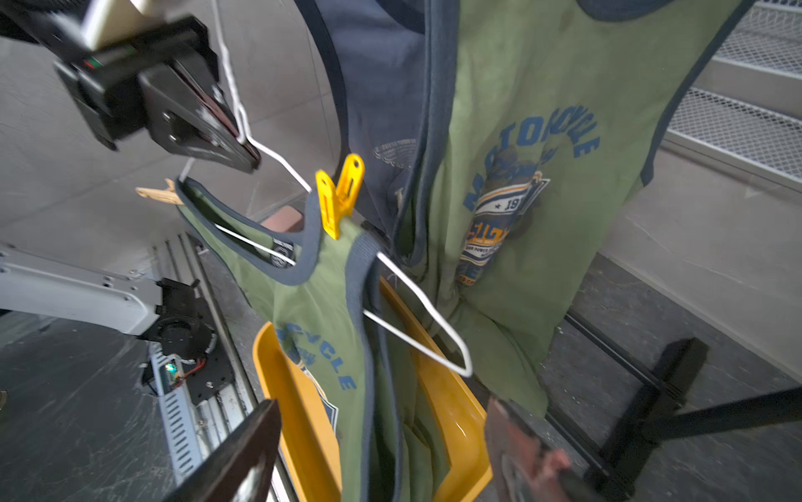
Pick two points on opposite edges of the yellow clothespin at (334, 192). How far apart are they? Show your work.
Actual span ~ 2.5 cm
Endpoints: (317, 187), (355, 200)
Span in the image = sqrt((355 - 317)**2 + (200 - 187)**2) = 40 px
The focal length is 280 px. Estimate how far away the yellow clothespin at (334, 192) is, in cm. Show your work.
Depth = focal length * actual span / span in the image = 280 * 2.5 / 40 = 17.5 cm
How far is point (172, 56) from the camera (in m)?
0.197
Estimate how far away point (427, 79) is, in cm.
19.9
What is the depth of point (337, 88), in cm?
29.8
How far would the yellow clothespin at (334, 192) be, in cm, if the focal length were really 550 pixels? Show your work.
Depth = focal length * actual span / span in the image = 550 * 2.5 / 40 = 34.4 cm
